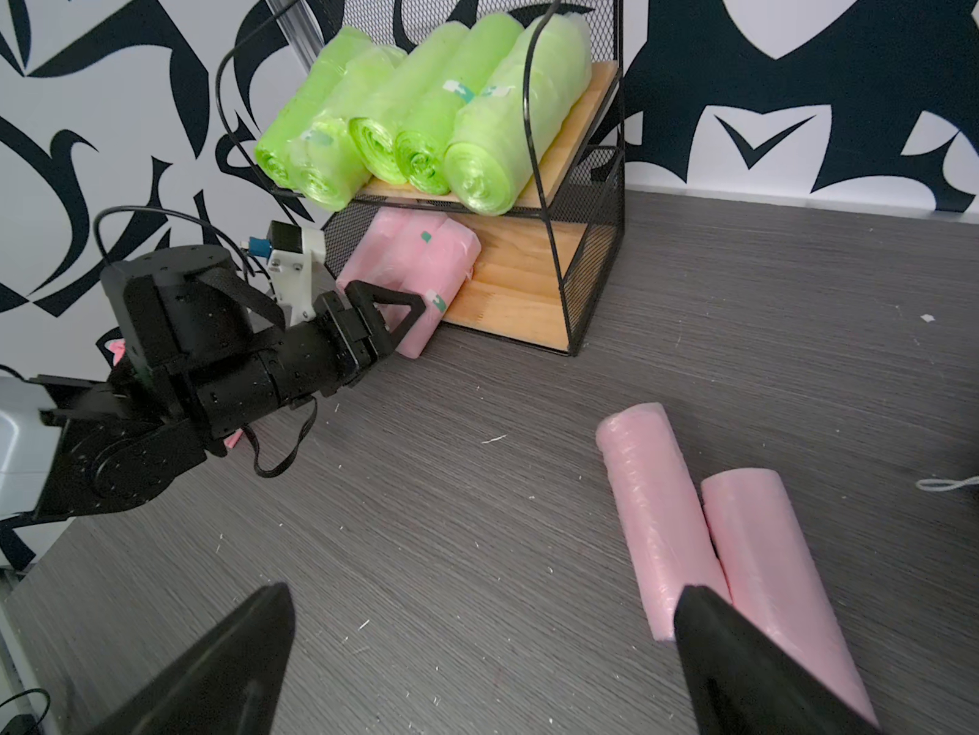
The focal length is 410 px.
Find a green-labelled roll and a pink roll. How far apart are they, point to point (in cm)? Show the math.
Green-labelled roll: at (375, 120), depth: about 28.8 cm
Pink roll: at (669, 544), depth: about 25.5 cm
Gap across the image: about 32.6 cm
Depth gap = 28.8 - 25.5 = 3.3 cm
Distance = sqrt(gap across the image^2 + depth gap^2) = sqrt(32.6^2 + 3.3^2) = 32.8 cm
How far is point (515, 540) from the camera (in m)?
0.33
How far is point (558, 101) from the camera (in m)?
0.27
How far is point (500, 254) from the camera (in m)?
0.48
